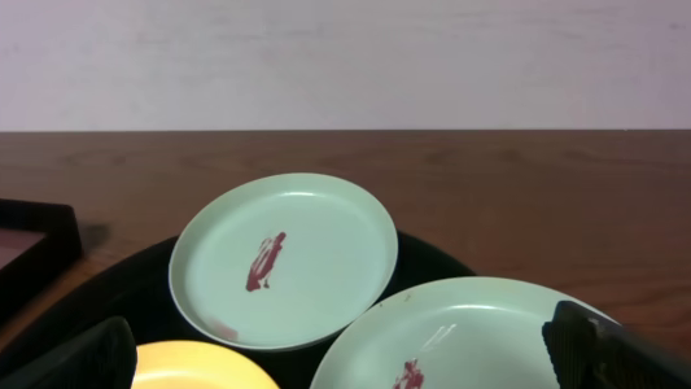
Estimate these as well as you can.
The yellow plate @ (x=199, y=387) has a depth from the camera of 26.2 cm.
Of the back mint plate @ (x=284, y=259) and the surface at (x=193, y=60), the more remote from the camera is the surface at (x=193, y=60).
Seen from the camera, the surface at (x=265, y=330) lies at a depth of 29.9 cm.
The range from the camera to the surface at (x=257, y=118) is 63.2 cm.
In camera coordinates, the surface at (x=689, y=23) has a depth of 49.5 cm.
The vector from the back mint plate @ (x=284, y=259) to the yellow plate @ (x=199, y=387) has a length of 11.8 cm.
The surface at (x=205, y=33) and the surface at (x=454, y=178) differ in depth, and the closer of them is the surface at (x=454, y=178).
